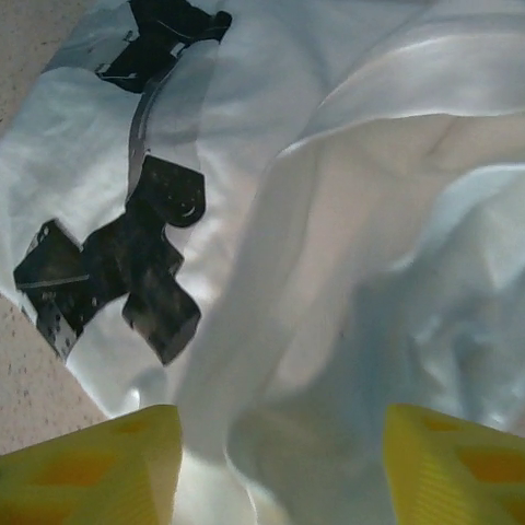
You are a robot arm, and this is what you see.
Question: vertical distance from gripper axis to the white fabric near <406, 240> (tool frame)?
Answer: 0.2 inches up

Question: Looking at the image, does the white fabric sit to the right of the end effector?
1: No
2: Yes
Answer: 2: Yes

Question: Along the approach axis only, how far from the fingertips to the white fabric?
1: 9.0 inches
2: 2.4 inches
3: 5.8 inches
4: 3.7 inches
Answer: 4: 3.7 inches

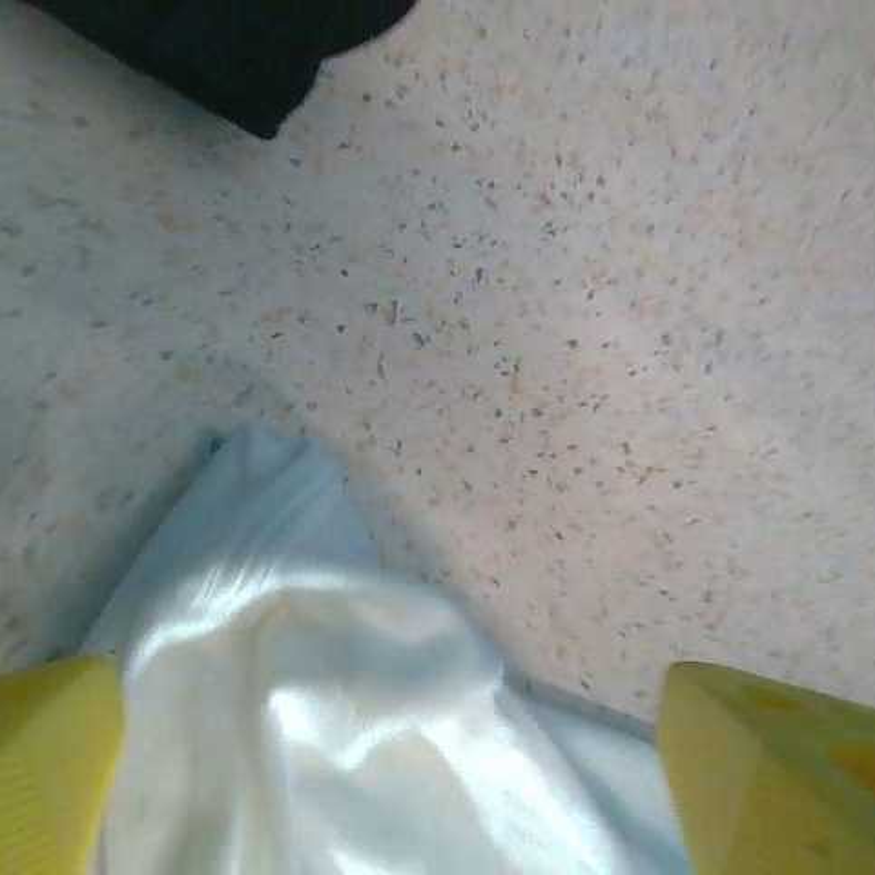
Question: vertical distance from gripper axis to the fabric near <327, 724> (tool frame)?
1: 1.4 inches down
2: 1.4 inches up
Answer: 1: 1.4 inches down

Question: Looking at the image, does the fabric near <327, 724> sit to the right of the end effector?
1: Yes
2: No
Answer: 2: No

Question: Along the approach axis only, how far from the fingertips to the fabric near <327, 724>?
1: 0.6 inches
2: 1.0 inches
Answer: 2: 1.0 inches

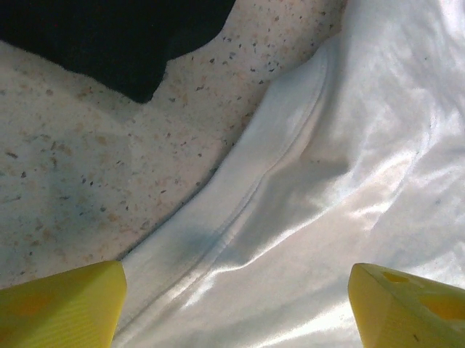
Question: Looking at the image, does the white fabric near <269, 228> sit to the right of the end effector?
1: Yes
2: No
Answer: 1: Yes

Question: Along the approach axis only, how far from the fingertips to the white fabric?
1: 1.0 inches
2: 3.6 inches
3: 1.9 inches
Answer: 3: 1.9 inches

